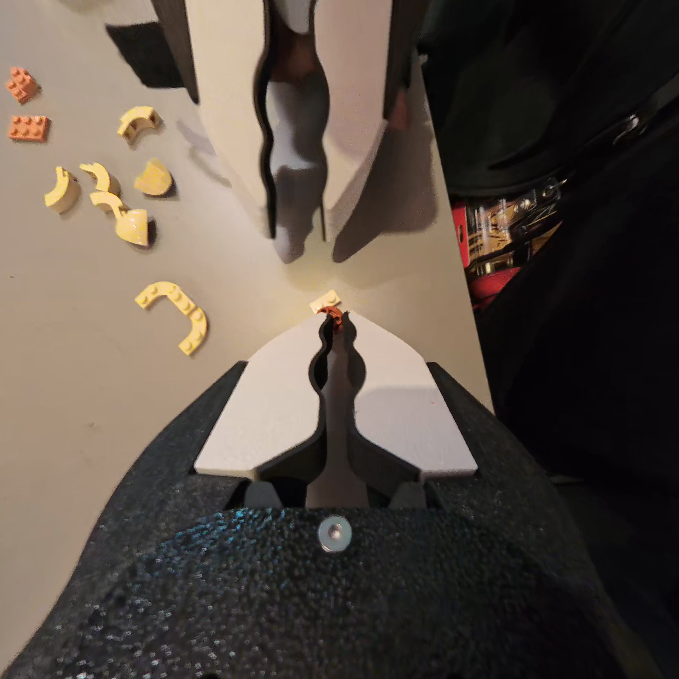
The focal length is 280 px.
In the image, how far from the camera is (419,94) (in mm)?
174

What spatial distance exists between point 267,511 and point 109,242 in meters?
0.20

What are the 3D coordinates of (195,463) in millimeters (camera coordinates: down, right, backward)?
(28, -32, -64)

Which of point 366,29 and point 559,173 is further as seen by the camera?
point 559,173

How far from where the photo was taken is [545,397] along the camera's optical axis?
0.564ft

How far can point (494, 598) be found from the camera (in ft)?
0.14

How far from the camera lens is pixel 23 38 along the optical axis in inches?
7.92

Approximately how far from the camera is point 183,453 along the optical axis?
66 mm

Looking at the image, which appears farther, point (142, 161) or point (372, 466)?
point (142, 161)

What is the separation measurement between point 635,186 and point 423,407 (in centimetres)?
17.0

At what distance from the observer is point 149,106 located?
7.35 inches

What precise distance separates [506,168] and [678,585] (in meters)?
0.23

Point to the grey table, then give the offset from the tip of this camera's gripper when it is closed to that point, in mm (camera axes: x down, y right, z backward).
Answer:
(92, 367), offset (27, -144, -25)

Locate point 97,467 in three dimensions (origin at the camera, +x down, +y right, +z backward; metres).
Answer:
(0.072, -0.136, -0.160)

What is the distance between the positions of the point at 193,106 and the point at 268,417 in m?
0.22

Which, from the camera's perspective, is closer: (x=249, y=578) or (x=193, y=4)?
(x=249, y=578)

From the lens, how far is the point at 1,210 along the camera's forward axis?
0.18 meters

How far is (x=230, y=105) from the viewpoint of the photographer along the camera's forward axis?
0.358 ft
